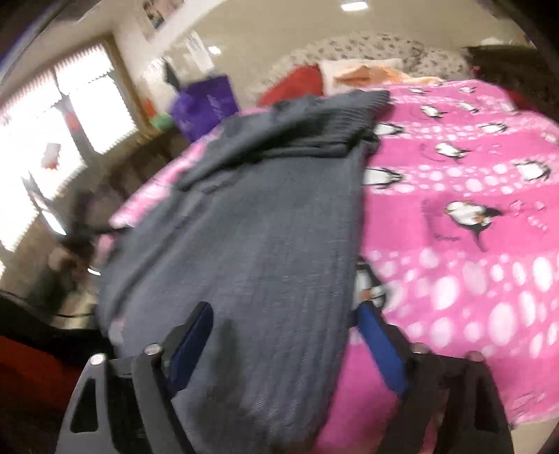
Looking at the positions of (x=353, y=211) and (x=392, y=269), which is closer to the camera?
(x=392, y=269)

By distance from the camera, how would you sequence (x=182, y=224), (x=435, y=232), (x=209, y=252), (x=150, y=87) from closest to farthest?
(x=435, y=232)
(x=209, y=252)
(x=182, y=224)
(x=150, y=87)

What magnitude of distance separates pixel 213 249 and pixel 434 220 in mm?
183

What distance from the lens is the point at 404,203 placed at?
0.153 m

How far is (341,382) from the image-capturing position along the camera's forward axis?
0.299ft

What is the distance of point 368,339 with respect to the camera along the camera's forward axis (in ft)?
0.304

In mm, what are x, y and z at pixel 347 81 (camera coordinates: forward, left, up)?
(679, -279, 695)

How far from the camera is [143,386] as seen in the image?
49 millimetres

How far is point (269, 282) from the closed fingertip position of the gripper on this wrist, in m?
0.020

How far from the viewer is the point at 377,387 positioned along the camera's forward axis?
0.082 metres

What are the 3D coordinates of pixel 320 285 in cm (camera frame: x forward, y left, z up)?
(12.7, -2.4, -2.3)

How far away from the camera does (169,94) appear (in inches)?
65.86

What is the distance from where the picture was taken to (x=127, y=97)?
1692 millimetres

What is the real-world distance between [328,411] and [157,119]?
8.209ft

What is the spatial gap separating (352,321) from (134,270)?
24.4cm

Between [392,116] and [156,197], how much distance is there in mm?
526

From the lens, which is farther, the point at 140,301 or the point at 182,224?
the point at 182,224

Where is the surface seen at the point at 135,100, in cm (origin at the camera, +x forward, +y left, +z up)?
(178.7, 187.1, 187.5)

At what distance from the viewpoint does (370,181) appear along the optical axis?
19.6 cm

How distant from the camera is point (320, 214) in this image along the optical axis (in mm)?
171

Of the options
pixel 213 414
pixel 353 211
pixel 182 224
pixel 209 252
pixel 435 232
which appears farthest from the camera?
pixel 182 224

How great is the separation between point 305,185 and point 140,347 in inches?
8.55

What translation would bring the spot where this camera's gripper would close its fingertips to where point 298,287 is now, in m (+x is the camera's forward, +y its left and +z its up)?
(0.002, -0.009, 0.011)

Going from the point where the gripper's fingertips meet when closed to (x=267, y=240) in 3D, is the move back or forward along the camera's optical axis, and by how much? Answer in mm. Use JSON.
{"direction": "forward", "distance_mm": 42}

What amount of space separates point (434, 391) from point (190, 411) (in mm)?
121

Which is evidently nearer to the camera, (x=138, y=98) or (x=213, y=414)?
(x=213, y=414)

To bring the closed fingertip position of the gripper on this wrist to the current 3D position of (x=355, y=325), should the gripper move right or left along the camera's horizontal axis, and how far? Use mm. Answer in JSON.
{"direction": "right", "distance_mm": 41}
